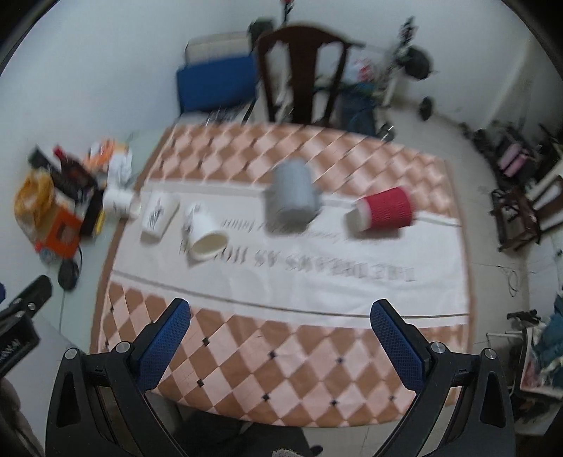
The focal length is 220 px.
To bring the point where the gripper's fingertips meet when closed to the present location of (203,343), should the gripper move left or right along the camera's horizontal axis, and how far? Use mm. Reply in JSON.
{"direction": "left", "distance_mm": 141}

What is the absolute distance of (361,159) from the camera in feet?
1.682

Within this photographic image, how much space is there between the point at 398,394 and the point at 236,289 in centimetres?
39.7

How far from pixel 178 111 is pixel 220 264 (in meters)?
1.151

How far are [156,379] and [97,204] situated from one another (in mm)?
618

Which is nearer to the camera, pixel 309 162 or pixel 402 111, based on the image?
pixel 309 162

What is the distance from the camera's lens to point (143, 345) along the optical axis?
70 millimetres

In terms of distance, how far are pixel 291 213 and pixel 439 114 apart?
2.795 m

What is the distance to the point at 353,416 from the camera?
0.287m

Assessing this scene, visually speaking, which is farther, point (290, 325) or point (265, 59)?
point (265, 59)

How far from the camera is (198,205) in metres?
0.462

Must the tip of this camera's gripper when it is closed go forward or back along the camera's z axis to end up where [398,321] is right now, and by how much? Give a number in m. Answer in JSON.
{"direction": "back", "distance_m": 0.040}

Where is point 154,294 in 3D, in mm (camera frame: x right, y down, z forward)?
(-257, 116, 380)

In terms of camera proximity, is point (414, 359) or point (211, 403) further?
point (211, 403)

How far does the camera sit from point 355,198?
46.6 centimetres

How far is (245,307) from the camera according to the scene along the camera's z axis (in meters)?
0.377

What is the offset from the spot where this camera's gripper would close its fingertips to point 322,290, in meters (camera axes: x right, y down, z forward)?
(0.077, 0.061, 0.260)

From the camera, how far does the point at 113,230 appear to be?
0.436 meters

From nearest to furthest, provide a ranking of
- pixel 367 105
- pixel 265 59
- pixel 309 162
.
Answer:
1. pixel 309 162
2. pixel 265 59
3. pixel 367 105

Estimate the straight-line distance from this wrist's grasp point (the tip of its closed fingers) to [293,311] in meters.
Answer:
0.264

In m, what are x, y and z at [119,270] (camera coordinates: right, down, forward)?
(-0.371, 0.075, 0.396)

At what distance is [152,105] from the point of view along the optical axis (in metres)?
0.786

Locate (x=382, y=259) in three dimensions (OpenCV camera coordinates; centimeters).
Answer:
(21.2, 4.4, 41.1)

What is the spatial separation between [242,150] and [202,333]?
441 millimetres

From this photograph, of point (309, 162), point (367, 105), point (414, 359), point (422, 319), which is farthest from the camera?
point (367, 105)

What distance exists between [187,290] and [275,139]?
0.430m

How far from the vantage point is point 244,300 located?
1.254 feet
